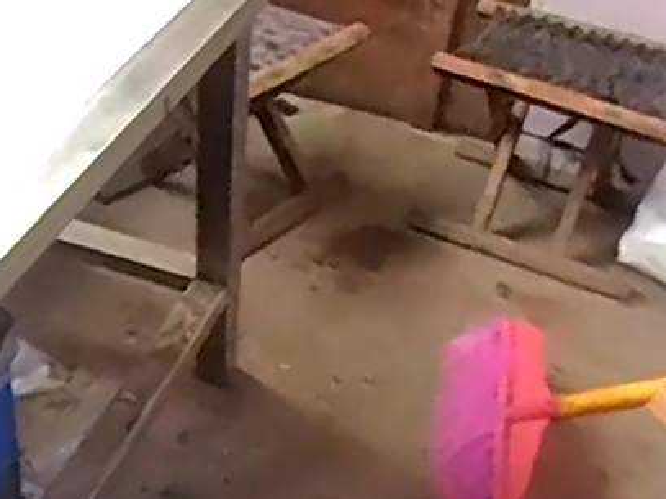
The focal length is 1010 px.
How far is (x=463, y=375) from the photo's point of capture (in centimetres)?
111.7

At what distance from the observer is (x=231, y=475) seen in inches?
42.66

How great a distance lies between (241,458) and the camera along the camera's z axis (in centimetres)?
109.5

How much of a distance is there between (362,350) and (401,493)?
0.180 meters

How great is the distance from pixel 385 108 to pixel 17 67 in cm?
98.9

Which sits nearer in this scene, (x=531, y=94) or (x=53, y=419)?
(x=53, y=419)

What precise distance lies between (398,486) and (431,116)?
64.5 centimetres

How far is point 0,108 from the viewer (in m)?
0.612

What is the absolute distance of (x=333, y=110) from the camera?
159.5 cm

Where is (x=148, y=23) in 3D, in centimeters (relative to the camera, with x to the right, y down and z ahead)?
(-12.7, -15.6, 68.9)

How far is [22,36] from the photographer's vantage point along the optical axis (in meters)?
0.661

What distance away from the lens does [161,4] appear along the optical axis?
70.5cm

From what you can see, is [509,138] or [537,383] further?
[509,138]

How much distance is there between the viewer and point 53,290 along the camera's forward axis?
4.216ft

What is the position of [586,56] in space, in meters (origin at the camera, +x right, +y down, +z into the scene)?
(0.318, -0.243, 1.284)

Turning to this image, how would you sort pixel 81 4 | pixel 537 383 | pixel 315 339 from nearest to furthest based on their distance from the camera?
pixel 81 4
pixel 537 383
pixel 315 339

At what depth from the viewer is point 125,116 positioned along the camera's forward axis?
62.1 centimetres

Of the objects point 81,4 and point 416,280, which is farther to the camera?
point 416,280

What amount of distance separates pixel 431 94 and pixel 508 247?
11.36 inches

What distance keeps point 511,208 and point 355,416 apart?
0.521 metres

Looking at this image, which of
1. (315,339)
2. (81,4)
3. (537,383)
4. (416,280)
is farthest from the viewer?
(416,280)

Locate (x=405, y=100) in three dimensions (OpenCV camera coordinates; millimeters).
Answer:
(109, -227, 1545)

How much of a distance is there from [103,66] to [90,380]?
1.682 ft
